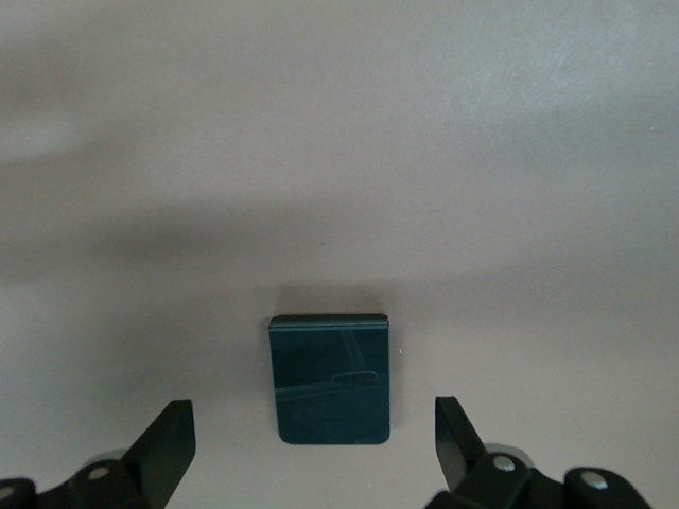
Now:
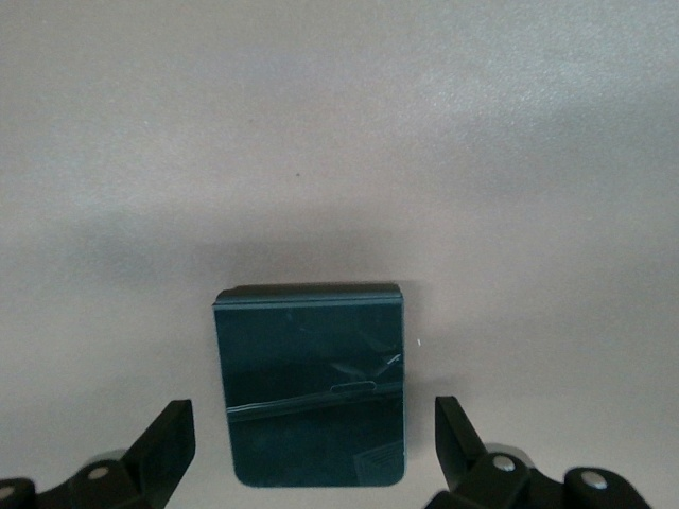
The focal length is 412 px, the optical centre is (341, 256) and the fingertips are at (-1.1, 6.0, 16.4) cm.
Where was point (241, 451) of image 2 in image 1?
[284, 419]
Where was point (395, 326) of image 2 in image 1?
[383, 342]
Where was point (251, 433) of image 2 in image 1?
[291, 408]
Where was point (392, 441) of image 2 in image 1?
[381, 415]
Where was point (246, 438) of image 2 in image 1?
[287, 411]
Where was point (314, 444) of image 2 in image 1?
[331, 416]
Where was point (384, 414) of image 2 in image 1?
[376, 397]
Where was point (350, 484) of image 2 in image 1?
[354, 442]
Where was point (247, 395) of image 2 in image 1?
[289, 382]
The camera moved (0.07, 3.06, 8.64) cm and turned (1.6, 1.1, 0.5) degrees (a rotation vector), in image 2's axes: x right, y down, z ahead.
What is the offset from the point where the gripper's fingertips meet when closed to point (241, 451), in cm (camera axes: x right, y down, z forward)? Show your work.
Same point in image 1: (284, 419)
Lens distortion: small
Without the rotation = (284, 419) rotated by (-1.6, -1.1, -0.5) degrees = (277, 433)
Shift in x = 277 − 241 = 36 px
Pixels from centre = 277 − 341 = -64 px
Depth = (focal length × move right − pixels from centre × move ahead) / shift = (412 × 0.07 − (-64) × 8.64) / 36 = (28.84 − (-552.96)) / 36 = 581.8 / 36 = 16.2 cm
Right of the camera = (x − centre x) × depth / focal length = (241 − 341) × 16.2 / 412 = -3.9 cm
Down from the camera = (y − centre y) × depth / focal length = (451 − 256) × 16.2 / 412 = 7.7 cm
From the fingertips = (right, down, depth) − fingertips = (-3.9, 7.7, 16.2) − (-1.1, 6.0, 16.4) = (-2.8, 1.7, -0.2) cm
Between the fingers? maybe
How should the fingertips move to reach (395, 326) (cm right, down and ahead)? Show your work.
Same point in image 1: (383, 342)
Lens distortion: small
Without the rotation = (383, 342) rotated by (-1.6, -1.1, -0.5) degrees = (376, 354)
Shift in y = 354 − 326 = 28 px
Pixels from centre = 354 − 256 = 98 px
Depth = (focal length × move down − pixels from centre × move ahead) / shift = (412 × 3.06 − 98 × 8.64) / 28 = (1260.72 − 846.72) / 28 = 414 / 28 = 14.8 cm
Right of the camera = (x − centre x) × depth / focal length = (395 − 341) × 14.8 / 412 = 1.9 cm
Down from the camera = (y − centre y) × depth / focal length = (326 − 256) × 14.8 / 412 = 2.5 cm
From the fingertips = (right, down, depth) − fingertips = (1.9, 2.5, 14.8) − (-1.1, 6.0, 16.4) = (3.0, -3.5, -1.6) cm
Between the fingers? no
